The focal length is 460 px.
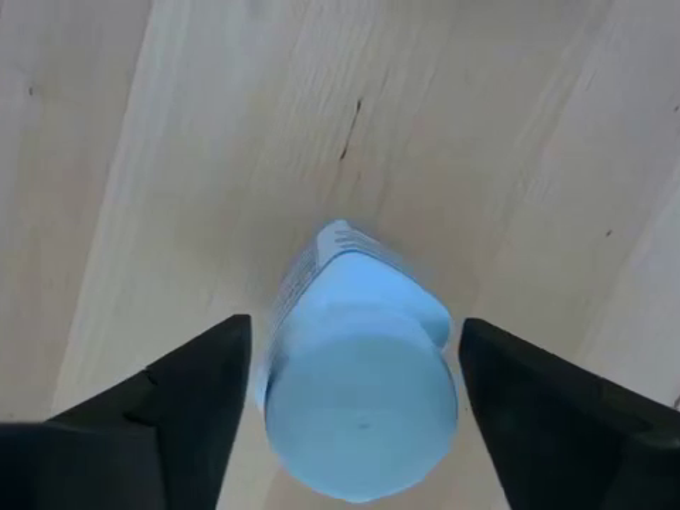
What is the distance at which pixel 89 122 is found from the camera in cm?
15.1

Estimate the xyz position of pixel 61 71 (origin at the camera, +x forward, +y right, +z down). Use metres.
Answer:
(0.146, -0.092, -0.061)

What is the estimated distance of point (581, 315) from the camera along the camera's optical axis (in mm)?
181

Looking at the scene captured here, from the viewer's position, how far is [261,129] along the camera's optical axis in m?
0.16

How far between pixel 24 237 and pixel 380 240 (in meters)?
0.13

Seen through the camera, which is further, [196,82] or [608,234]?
[608,234]

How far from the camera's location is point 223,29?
0.15 meters

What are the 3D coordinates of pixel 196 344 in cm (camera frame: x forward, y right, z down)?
(8.5, -2.7, 1.7)

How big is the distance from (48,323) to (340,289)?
128mm

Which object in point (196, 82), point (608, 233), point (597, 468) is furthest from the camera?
point (608, 233)

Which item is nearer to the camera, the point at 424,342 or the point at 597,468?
the point at 597,468

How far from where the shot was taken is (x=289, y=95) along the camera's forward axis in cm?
15.4

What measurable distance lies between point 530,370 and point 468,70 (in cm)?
11.3

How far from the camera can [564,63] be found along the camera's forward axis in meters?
0.16

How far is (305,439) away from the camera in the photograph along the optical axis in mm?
91

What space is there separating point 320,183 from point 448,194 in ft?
0.15

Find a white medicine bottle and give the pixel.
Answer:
[363,404]

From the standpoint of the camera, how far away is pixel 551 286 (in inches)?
6.96
